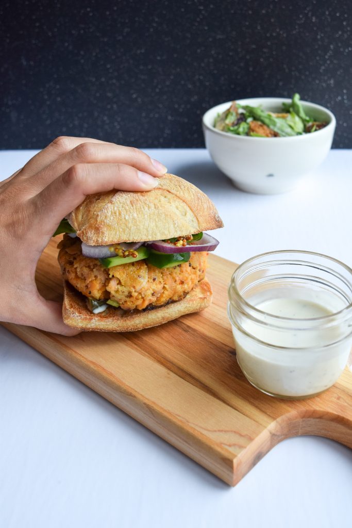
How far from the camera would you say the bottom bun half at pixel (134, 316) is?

0.548 m or so.

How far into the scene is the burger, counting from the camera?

0.536 m, roughly.

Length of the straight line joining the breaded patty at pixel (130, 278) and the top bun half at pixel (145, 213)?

~0.044 m

